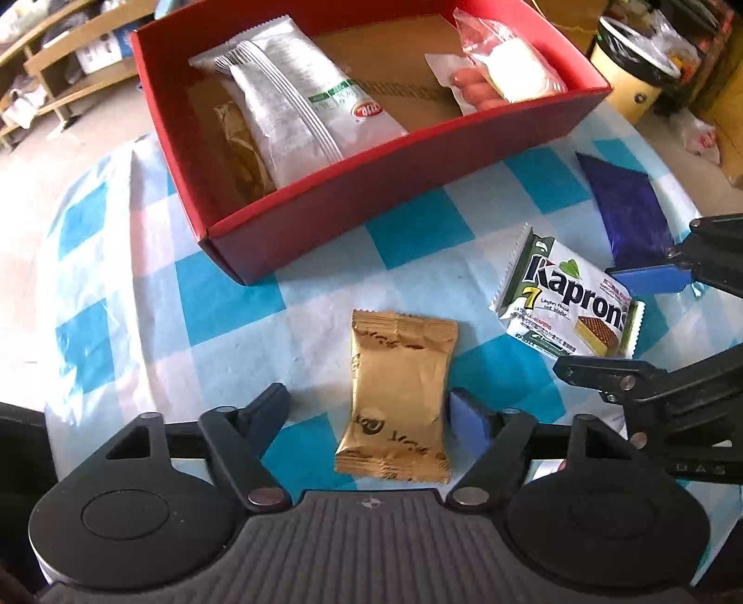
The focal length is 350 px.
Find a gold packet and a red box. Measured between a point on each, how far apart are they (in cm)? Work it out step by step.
Gold packet: at (393, 437), depth ≈ 14.4 cm
Red box: at (272, 231), depth ≈ 13.6 cm
Offset across the image ≈ 10.1 cm
Depth offset = 14.4 - 13.6 = 0.8 cm
Total distance = √(offset across the image² + depth offset²) = √(10.1² + 0.8²) = 10.1 cm
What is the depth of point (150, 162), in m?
0.207
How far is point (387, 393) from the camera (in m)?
0.149
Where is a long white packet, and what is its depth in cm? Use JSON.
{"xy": [310, 118], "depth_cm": 14.0}
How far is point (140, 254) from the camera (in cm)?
18.0
